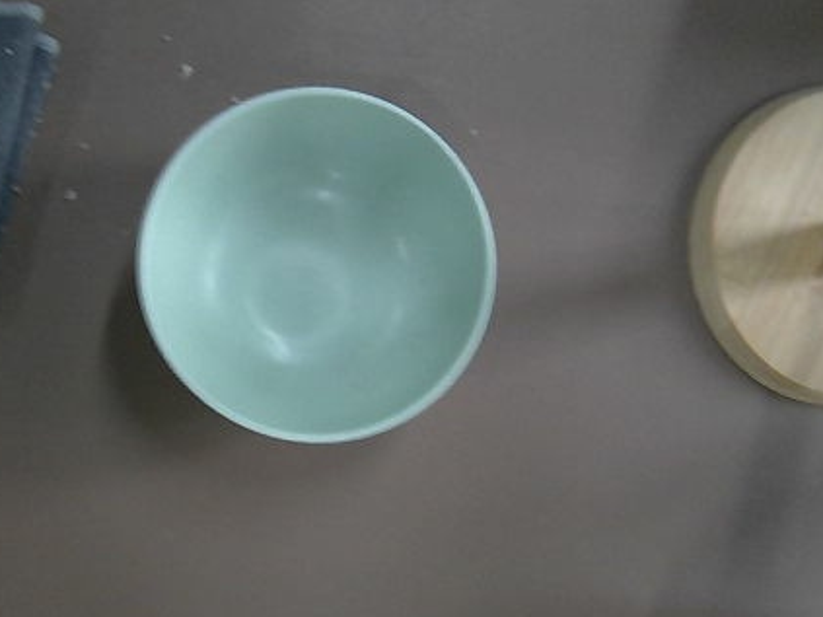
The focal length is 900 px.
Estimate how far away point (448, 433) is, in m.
0.400
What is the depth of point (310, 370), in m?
0.384
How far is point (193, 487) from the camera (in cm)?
38.5
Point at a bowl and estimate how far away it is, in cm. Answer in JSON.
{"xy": [316, 255], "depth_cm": 38.8}
